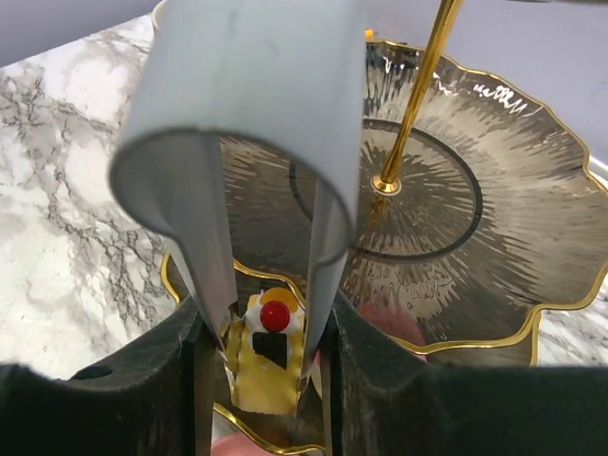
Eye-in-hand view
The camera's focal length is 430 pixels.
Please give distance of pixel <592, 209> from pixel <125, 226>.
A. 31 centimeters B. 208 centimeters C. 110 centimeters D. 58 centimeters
A
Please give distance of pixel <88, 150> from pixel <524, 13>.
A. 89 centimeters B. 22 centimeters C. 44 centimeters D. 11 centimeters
C
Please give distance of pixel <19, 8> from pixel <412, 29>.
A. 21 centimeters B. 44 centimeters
B
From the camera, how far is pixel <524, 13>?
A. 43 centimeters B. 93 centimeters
A
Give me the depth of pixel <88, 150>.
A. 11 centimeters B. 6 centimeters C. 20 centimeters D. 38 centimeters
D
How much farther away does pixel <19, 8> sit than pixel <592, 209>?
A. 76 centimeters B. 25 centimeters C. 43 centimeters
B
